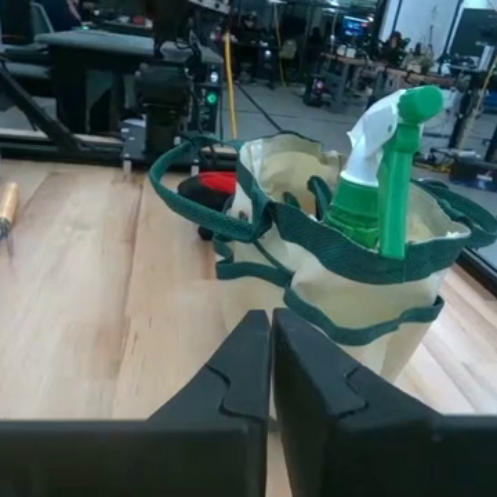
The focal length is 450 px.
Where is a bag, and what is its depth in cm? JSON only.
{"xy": [291, 262], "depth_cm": 24.8}
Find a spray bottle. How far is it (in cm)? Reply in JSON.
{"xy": [367, 206], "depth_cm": 23.8}
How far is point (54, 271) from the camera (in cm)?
42.3
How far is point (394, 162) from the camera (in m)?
0.206
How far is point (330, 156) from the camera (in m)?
0.365
